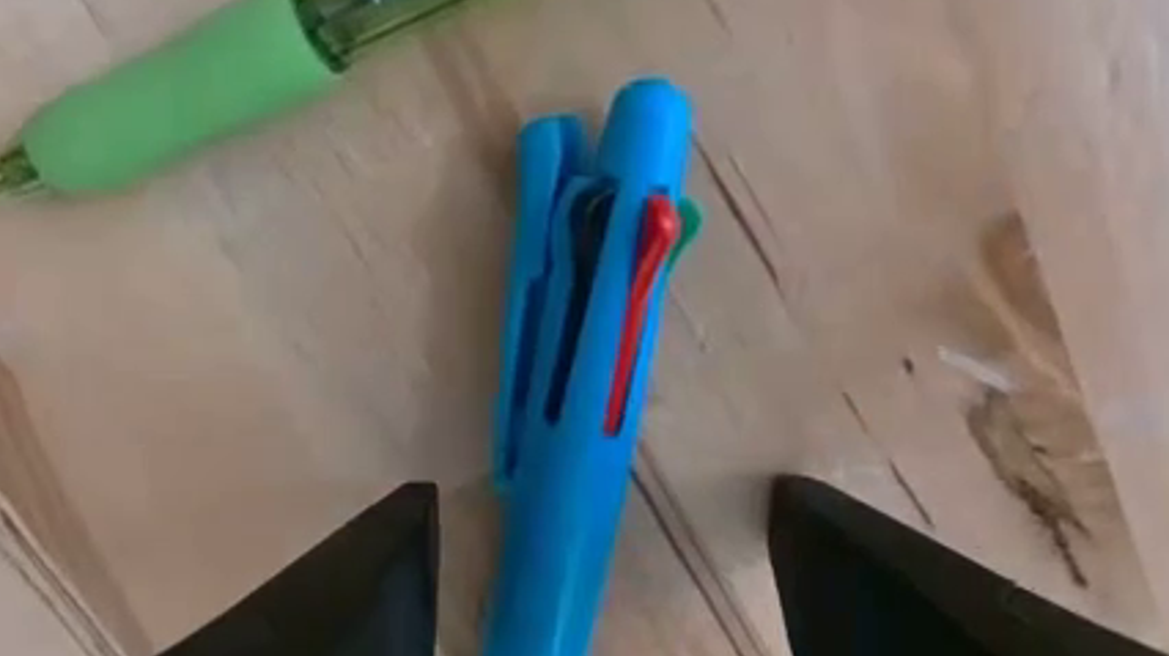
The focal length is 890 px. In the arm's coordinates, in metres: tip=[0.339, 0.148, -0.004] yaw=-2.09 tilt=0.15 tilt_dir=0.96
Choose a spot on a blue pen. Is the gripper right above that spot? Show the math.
Blue pen: at (572, 388)
Spot straight below the gripper: (607, 511)
Gap right in the image ≈ -0.004 m
Gap up in the image ≈ 0.019 m
Image right, in the arm's axes = (cos(yaw), sin(yaw)) = (cos(-2.09), sin(-2.09)) = (-0.496, -0.868)
Image up, in the arm's axes = (-sin(yaw), cos(yaw)) = (0.868, -0.496)
Move = gap right · image right + gap up · image up = -0.004 · (-0.496, -0.868) + 0.019 · (0.868, -0.496) = (0.018, -0.006) m
Goal = tip + move = (0.339, 0.148) + (0.018, -0.006) = (0.357, 0.142) m
Length of the move = √(0.018² + (-0.006)²) = 0.019 m
Lined up (within 0.02 m)? 0.019 < 0.02, so yes
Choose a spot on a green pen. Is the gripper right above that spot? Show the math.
Green pen: at (286, 37)
Spot straight below the gripper: (607, 511)
Gap right in the image ≈ -0.033 m
Gap up in the image ≈ 0.055 m
Image right, in the arm's axes = (cos(yaw), sin(yaw)) = (cos(-2.09), sin(-2.09)) = (-0.496, -0.868)
Image up, in the arm's axes = (-sin(yaw), cos(yaw)) = (0.868, -0.496)
Move = gap right · image right + gap up · image up = -0.033 · (-0.496, -0.868) + 0.055 · (0.868, -0.496) = (0.064, 0.001) m
Goal = tip + move = (0.339, 0.148) + (0.064, 0.001) = (0.403, 0.149) m
Length of the move = √(0.064² + 0.001²) = 0.064 m
Lined up (within 0.02 m)? 0.064 ≥ 0.02, so no
